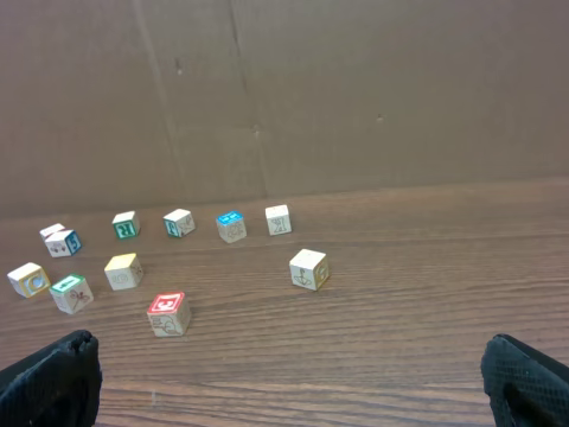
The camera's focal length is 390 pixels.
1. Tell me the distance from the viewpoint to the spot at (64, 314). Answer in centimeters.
The depth is 44.7 centimeters.
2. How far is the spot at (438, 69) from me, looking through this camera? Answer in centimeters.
About 52.3 centimeters from the camera.
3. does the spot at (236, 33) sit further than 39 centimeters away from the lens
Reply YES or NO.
YES
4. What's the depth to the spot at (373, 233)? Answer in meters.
I'd say 0.493 meters.
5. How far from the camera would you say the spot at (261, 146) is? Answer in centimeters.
It's 62.1 centimeters away.
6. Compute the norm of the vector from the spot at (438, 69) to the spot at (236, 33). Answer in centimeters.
Estimated: 28.9 centimeters.
